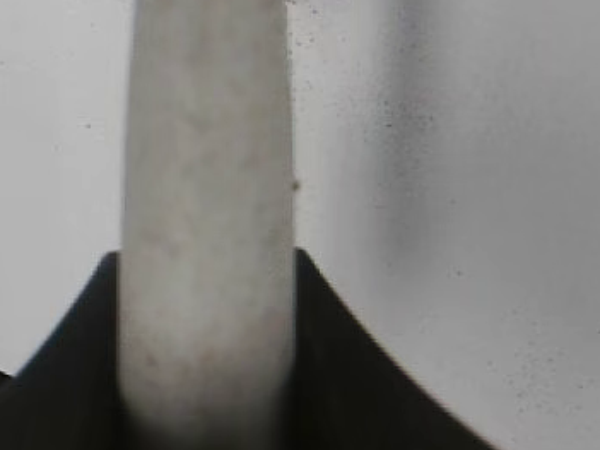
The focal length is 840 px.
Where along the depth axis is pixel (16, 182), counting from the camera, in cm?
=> 27.5 centimeters.
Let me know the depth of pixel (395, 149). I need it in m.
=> 0.273 meters.
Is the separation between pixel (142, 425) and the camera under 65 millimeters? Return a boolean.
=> False
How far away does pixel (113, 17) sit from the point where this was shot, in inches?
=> 10.1 inches.
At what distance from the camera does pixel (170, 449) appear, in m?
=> 0.088 meters.
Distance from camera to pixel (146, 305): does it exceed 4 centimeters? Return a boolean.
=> True
